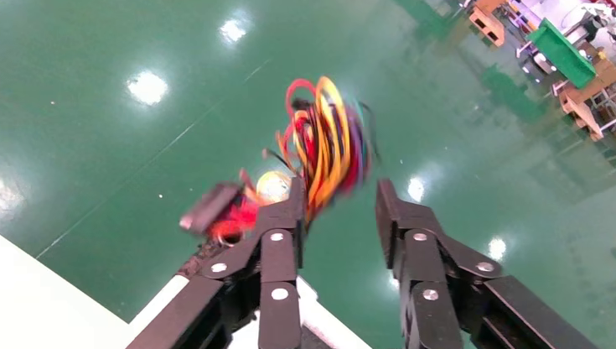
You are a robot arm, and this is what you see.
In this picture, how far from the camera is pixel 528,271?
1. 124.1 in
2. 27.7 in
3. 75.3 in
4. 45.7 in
3

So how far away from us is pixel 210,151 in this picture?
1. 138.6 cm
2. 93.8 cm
1

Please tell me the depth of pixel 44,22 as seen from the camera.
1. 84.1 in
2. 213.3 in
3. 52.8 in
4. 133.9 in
3

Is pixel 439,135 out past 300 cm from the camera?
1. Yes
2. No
2

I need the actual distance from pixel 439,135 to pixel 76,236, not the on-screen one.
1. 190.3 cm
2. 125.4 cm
1

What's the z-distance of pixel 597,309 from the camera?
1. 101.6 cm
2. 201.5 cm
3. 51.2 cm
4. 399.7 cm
2

